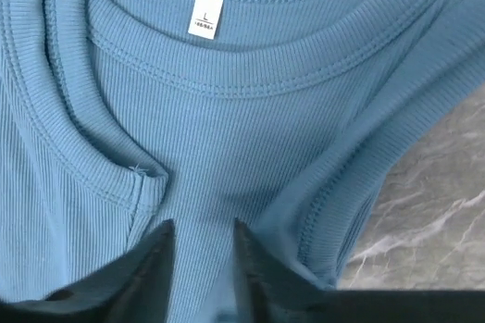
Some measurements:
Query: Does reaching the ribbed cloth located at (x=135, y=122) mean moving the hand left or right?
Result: Left
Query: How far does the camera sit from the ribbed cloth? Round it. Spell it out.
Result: Seventeen centimetres
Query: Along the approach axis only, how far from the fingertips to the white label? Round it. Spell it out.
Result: Seven centimetres
